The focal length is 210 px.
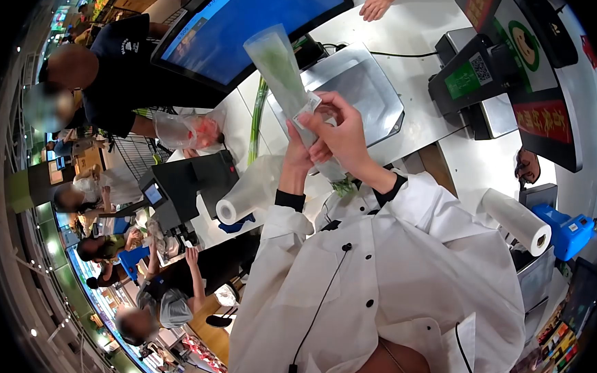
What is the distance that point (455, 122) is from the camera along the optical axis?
55.6cm

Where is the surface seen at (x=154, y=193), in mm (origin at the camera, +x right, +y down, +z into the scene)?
(-492, 23, 595)

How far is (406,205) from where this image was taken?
1.057ft

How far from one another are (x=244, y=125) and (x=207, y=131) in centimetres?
17.0

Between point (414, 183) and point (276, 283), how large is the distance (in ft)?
0.992

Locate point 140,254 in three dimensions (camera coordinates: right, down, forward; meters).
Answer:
(-1.211, 0.514, 1.212)

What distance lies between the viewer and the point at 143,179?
591 millimetres

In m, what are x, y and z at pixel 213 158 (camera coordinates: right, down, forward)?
(-0.354, -0.115, 0.824)

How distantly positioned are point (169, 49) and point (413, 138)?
750mm

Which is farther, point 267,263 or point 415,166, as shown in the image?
point 415,166

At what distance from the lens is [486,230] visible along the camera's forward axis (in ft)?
0.764

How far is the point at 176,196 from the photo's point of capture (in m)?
0.617

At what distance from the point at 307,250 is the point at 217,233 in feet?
2.628

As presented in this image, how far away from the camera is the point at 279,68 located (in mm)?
228

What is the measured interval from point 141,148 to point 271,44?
1892 millimetres

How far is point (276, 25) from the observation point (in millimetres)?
200

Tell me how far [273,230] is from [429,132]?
610 millimetres

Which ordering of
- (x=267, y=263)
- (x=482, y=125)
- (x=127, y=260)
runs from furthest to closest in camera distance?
(x=127, y=260), (x=482, y=125), (x=267, y=263)

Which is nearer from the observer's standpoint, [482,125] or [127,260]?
[482,125]

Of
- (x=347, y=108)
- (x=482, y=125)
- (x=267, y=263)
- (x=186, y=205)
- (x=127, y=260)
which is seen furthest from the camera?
(x=127, y=260)

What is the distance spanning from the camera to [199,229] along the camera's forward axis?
43.26 inches

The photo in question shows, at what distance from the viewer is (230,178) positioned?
905mm

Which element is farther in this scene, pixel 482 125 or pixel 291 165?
pixel 482 125
